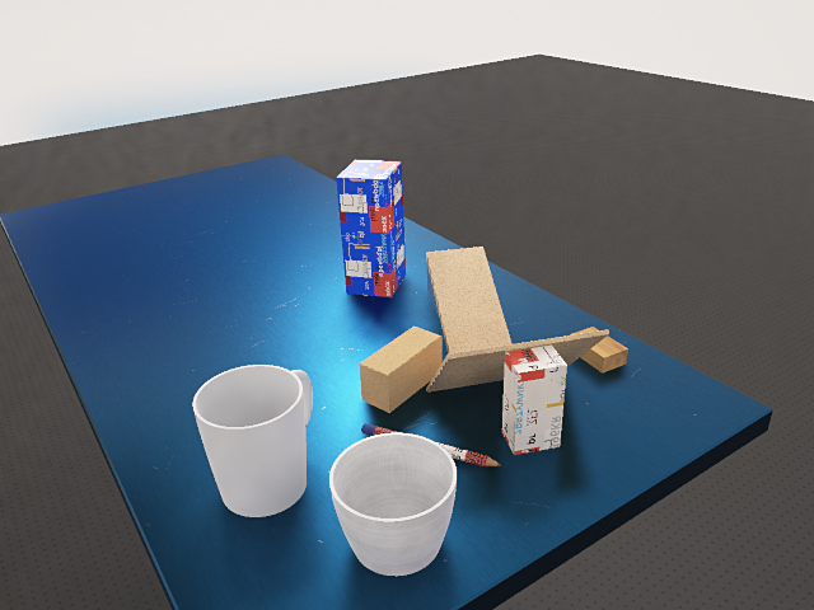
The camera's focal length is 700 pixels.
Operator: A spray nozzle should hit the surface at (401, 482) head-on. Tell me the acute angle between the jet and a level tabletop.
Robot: 13 deg
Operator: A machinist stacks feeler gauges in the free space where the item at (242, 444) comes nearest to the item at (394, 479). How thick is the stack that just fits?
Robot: 4.5 cm
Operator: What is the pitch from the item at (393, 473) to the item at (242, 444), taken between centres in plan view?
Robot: 13.8 cm
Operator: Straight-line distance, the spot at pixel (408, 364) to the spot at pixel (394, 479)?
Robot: 15.5 cm
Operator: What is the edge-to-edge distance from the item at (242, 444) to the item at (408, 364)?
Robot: 6.9 cm
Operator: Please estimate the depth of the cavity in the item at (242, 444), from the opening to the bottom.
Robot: 9.7 cm
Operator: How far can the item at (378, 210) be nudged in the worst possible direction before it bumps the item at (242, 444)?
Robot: 28.9 cm
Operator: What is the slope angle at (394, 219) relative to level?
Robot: 90 deg
